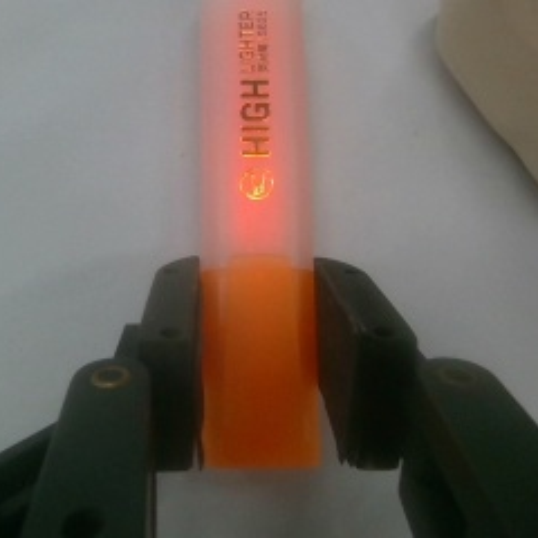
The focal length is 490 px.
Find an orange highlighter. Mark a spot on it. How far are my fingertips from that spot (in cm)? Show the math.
Where the fingertips would meet: pixel (252, 301), depth ≈ 11.4 cm
Orange highlighter: pixel (258, 346), depth ≈ 8.2 cm
Forward = object depth - fingertip depth = 8.2 - 11.4 = -3.2 cm
Right of the fingertips ≈ -0.2 cm
Down from the fingertips ≈ 0.5 cm
Total distance = sqrt(forward^2 + right^2 + down^2) = sqrt((-3.2)^2 + (-0.2)^2 + 0.5^2) = 3.2 cm
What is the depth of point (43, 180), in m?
0.119
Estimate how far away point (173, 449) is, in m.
0.076
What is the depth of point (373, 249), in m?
0.121
